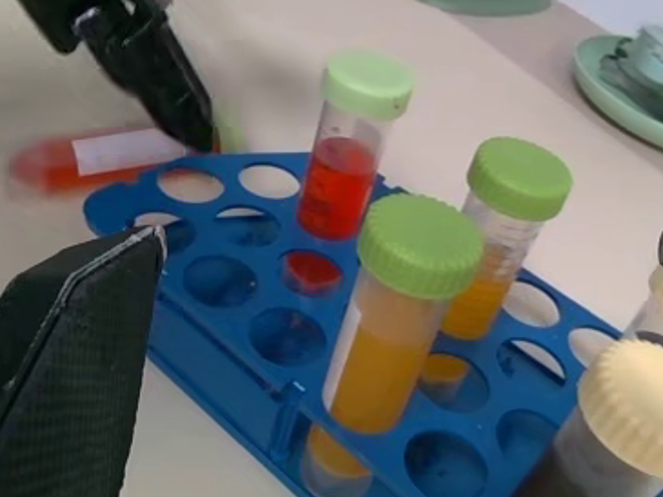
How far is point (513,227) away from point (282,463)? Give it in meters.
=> 0.118 meters.
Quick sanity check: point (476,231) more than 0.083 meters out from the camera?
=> Yep.
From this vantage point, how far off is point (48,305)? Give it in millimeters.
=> 71 millimeters.
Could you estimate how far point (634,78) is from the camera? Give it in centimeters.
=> 57.3 centimeters.
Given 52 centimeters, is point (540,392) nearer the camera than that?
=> Yep.
